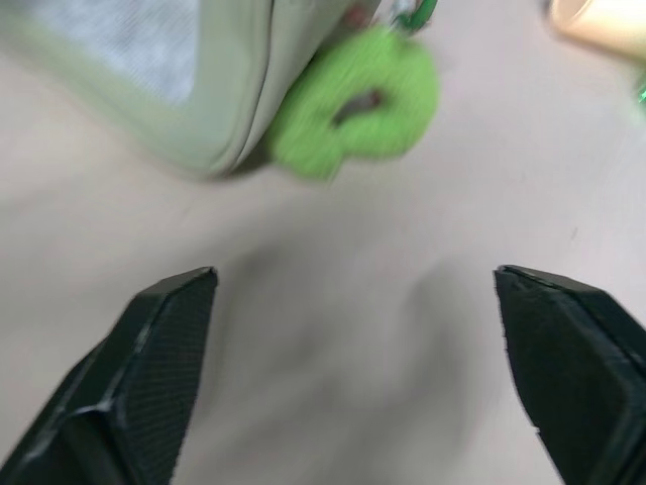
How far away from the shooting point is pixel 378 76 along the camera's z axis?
144 millimetres

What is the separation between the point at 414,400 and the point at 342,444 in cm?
2.6

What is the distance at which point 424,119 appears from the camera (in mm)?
163

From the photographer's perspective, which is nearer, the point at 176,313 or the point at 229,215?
the point at 176,313

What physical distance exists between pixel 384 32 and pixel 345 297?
3.73 inches

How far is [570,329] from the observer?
69 millimetres

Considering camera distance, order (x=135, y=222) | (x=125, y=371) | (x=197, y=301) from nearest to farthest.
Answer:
(x=125, y=371) → (x=197, y=301) → (x=135, y=222)

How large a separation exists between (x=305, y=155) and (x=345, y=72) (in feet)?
0.10

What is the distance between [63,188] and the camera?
0.405 ft

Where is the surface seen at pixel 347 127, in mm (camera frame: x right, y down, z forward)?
(12, -44, 154)

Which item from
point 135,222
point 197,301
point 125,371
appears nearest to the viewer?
point 125,371

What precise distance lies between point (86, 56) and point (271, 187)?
0.261 ft

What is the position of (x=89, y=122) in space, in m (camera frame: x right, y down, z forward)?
(-0.077, -0.040, 0.133)

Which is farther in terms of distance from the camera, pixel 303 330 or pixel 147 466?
pixel 303 330

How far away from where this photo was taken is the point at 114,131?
13.4 centimetres

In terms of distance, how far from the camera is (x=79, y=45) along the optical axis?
0.14 meters

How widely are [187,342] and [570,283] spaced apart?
0.08 m

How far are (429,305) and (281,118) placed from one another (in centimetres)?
8.3

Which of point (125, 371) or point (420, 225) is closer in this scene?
point (125, 371)

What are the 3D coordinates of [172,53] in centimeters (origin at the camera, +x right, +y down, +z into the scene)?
(-5.1, -6.6, 13.8)

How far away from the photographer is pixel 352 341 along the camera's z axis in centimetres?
12.1

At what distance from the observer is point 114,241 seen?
119 millimetres

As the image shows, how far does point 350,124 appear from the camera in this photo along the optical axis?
154 mm
